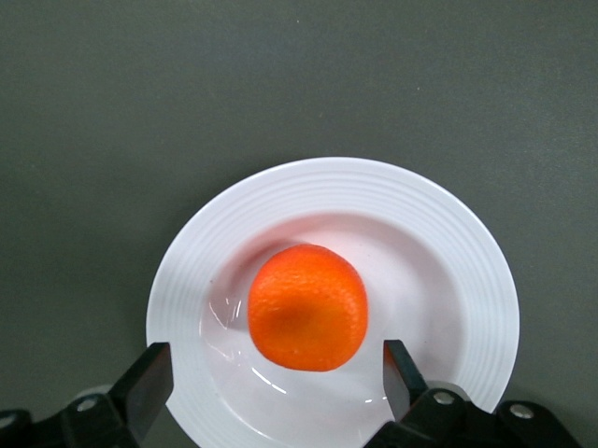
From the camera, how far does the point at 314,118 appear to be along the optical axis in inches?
8.49

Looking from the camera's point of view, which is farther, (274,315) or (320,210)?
(320,210)

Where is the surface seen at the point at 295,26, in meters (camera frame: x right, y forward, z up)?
(-0.004, 0.205, 0.115)

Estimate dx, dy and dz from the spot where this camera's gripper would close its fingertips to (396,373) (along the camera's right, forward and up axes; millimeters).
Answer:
(44, -36, 10)

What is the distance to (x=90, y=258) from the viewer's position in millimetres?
235

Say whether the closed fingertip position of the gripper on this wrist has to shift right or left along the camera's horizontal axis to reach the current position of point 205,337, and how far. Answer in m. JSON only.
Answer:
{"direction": "left", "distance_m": 0.050}

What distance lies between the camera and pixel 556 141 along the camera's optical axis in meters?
0.216

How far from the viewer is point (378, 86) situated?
21.0cm

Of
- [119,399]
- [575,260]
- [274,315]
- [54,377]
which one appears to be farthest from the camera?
[54,377]

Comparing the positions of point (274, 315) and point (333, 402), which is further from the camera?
point (333, 402)

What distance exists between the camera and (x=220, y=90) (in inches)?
8.38

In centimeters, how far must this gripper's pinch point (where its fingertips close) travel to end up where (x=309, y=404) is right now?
9.7

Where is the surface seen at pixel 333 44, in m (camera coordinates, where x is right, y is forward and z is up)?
(0.018, 0.207, 0.106)

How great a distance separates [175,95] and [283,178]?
84 millimetres

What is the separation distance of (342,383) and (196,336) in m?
0.101

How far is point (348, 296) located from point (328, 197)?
57 mm

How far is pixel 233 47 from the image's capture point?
0.208 metres

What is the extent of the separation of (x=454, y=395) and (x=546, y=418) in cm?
2.2

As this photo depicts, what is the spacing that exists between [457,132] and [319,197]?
93 millimetres

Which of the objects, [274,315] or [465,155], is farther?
[465,155]

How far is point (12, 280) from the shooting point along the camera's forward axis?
0.782 ft

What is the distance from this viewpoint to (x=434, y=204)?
0.203m

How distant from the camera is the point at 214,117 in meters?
0.216

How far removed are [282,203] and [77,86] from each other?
14.2 cm

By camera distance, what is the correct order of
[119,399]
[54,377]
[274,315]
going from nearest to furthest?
[119,399], [274,315], [54,377]

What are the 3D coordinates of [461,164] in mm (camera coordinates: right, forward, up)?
(97, 219, 38)

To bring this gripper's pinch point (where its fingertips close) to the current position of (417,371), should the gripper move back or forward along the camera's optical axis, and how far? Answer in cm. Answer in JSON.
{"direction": "back", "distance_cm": 4.1}
